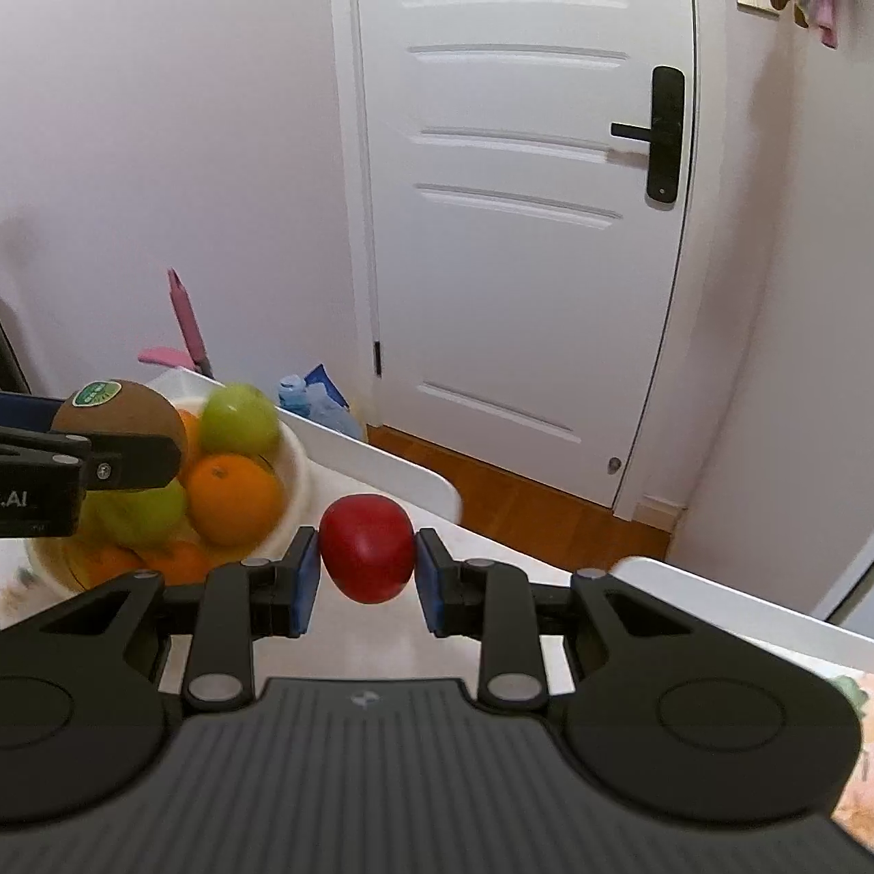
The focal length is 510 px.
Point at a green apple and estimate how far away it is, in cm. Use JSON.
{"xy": [240, 420], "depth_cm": 31.0}
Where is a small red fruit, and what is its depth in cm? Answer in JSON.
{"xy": [365, 534], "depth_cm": 12.7}
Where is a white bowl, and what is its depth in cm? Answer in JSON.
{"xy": [293, 466], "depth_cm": 31.8}
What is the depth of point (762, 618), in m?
0.197
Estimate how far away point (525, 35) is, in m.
0.744
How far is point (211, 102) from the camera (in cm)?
78.5
